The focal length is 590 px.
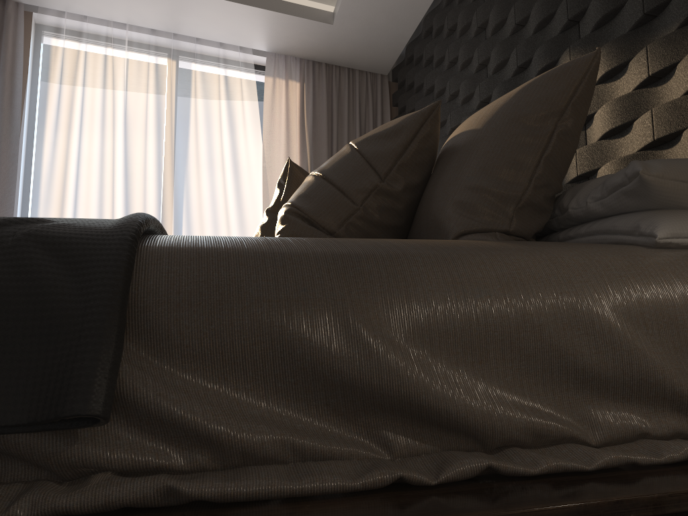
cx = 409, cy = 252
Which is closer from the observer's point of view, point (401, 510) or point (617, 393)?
point (401, 510)

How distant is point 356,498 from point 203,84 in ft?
13.0

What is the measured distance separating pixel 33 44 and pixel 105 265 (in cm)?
377

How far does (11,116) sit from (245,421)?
12.1 ft

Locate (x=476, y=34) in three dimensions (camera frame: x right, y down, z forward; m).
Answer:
(0.35, -1.13, 3.08)

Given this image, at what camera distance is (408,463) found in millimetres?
733

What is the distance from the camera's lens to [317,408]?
2.44ft

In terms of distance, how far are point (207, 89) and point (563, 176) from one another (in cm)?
333

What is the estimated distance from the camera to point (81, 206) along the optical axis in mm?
3618

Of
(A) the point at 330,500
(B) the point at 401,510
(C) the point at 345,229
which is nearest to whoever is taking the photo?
(B) the point at 401,510

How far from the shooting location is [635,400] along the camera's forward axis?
85 centimetres

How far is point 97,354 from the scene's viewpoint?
2.03 ft

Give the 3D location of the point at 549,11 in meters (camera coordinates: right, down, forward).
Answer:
(0.56, -0.96, 2.35)

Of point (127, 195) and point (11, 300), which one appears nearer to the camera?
point (11, 300)

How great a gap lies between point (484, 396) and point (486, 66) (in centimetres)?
252

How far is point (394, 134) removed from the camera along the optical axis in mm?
1480

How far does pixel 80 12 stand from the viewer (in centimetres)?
373

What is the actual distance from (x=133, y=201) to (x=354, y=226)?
279 centimetres

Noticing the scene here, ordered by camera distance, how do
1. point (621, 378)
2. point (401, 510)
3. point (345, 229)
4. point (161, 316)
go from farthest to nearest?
point (345, 229), point (621, 378), point (161, 316), point (401, 510)

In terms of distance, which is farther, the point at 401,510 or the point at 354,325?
the point at 354,325

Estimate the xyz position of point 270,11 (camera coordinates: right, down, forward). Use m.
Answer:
(-0.88, -1.53, 3.76)

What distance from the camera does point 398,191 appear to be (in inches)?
58.0

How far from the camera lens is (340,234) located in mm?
1452
